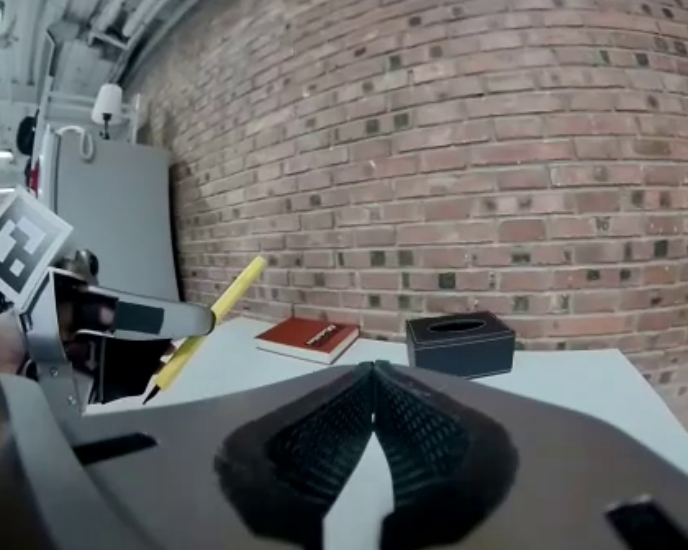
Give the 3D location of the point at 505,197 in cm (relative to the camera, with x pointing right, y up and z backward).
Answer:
(35.3, 16.4, -45.2)

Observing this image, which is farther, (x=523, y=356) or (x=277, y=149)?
(x=277, y=149)

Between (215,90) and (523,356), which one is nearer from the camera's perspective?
(523,356)

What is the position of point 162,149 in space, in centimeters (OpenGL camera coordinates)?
(-82.9, 52.1, -90.9)

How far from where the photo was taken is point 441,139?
19.24 inches

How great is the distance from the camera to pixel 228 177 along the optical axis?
0.852 m

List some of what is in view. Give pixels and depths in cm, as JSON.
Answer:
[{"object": "utility knife", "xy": [238, 288], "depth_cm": 22.3}]

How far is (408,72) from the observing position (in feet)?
1.575

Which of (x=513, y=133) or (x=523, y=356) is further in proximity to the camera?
(x=523, y=356)

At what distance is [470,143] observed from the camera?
460 millimetres

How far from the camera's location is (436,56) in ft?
1.428

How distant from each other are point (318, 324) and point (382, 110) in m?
0.618

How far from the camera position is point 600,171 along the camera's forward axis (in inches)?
13.03

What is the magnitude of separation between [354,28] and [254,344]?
0.972 meters

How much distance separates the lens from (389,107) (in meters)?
0.526

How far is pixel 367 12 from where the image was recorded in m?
0.476

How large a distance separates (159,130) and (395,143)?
1379 millimetres

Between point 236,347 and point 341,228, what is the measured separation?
457mm
